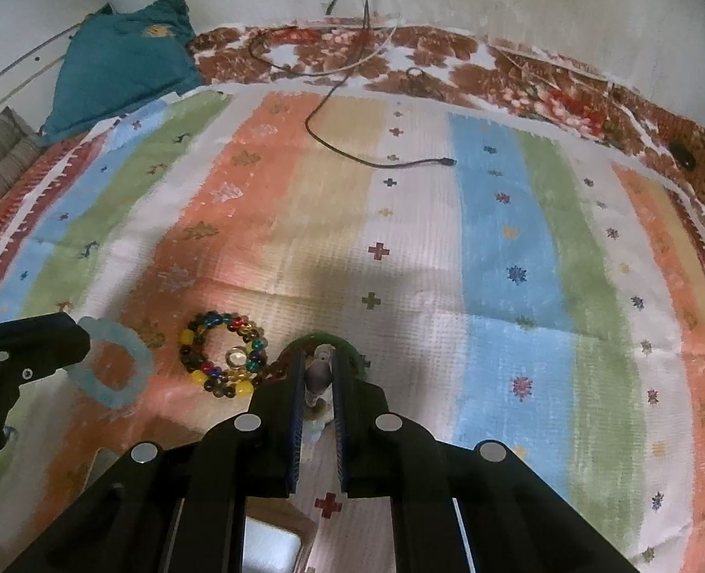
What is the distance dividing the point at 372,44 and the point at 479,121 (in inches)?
14.03

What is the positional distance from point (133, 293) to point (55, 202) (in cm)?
30.9

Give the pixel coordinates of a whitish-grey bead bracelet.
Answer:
(318, 376)

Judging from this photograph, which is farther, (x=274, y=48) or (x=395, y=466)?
(x=274, y=48)

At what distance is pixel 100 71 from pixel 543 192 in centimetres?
92.8

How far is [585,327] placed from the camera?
0.903 feet

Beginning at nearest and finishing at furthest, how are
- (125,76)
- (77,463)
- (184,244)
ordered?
(77,463)
(184,244)
(125,76)

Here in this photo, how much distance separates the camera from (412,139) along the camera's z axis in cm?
43.7

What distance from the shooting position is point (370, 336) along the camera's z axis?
0.273 m

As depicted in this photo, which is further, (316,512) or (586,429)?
(586,429)

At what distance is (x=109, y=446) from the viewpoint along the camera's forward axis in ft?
0.641

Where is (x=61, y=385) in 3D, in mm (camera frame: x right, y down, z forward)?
(-271, 97, 215)

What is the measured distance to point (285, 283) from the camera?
11.77 inches

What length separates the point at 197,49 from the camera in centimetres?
64.0

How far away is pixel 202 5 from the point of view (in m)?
0.647

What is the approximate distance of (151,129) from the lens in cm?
46.5

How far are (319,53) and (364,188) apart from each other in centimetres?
46.6

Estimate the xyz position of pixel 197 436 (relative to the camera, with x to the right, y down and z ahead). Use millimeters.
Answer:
(-116, 116, 217)
